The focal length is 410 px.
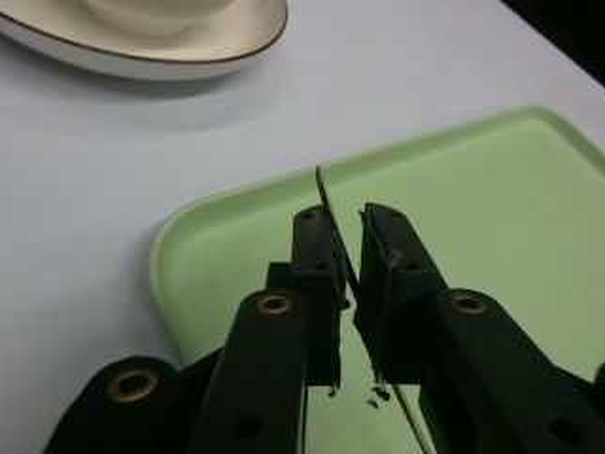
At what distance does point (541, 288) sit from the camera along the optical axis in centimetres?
23.0

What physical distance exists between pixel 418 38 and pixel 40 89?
31.8cm

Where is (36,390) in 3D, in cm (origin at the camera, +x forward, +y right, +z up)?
(12.3, -8.0, -4.9)

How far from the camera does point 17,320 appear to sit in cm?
13.2

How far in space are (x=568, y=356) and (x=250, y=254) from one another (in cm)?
17.0

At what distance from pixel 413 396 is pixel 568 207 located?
0.216 meters

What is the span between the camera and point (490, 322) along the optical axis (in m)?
0.067

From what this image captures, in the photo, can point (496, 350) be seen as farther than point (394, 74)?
No

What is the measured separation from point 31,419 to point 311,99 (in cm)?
21.4

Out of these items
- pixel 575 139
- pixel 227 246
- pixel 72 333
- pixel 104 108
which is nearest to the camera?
pixel 72 333

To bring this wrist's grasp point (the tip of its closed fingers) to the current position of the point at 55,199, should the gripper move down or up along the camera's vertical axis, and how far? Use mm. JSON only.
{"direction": "up", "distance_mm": 18}

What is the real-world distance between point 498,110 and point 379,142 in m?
0.158

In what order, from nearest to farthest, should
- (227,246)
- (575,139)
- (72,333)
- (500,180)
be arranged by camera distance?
(72,333), (227,246), (500,180), (575,139)

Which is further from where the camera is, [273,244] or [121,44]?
[121,44]

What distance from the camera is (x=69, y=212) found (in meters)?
0.160

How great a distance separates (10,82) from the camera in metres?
0.185

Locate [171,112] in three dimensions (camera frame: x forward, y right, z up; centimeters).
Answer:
(21.1, -6.7, 5.9)

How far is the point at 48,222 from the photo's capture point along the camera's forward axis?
154mm

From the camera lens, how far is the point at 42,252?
0.483ft

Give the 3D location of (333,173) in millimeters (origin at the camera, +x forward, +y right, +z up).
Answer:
(211, 16, 28)

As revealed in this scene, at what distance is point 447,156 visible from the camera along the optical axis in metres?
0.271

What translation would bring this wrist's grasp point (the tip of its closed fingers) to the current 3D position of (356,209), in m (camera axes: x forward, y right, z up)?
(0.098, 0.017, 0.017)

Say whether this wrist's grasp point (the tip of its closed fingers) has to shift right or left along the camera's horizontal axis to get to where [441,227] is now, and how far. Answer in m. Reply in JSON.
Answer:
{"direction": "right", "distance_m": 0.066}

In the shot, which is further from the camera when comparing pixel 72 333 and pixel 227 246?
pixel 227 246

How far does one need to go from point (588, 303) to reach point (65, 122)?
0.966 ft

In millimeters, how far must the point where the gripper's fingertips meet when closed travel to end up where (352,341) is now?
66

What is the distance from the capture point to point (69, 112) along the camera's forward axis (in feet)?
0.615
